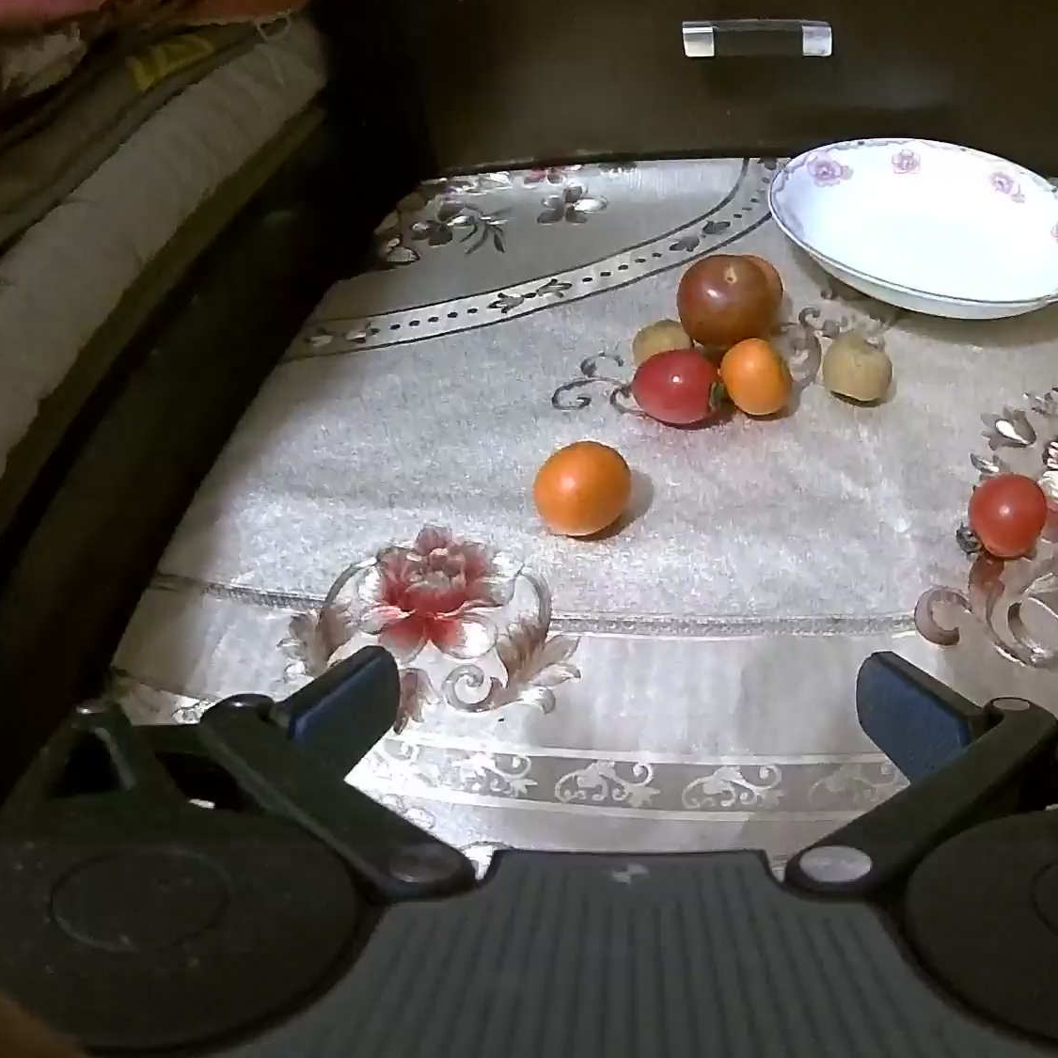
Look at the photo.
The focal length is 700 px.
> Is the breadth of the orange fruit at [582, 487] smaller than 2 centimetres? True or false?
false
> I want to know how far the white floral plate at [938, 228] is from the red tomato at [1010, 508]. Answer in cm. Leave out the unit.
21.2
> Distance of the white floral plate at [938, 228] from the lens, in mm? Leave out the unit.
345
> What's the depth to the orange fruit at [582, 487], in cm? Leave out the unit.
22.8
